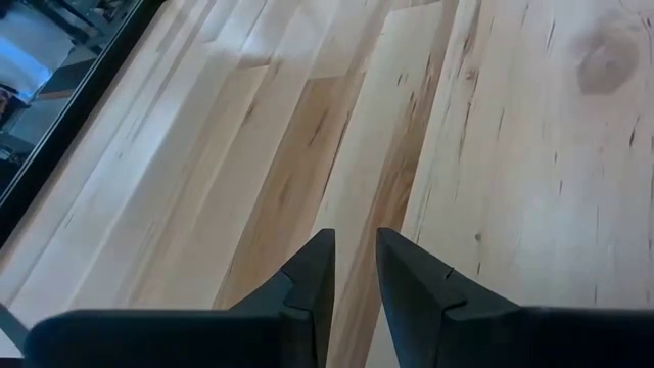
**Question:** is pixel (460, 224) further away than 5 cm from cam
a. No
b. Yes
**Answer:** b

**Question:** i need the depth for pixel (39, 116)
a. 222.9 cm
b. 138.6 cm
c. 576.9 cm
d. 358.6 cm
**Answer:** d

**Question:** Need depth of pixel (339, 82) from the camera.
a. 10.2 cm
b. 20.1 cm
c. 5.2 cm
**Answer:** b

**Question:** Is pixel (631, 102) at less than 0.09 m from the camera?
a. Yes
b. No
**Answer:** b

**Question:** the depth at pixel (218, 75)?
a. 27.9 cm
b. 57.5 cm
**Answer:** a

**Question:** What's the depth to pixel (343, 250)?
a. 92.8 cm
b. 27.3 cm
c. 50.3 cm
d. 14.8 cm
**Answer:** d

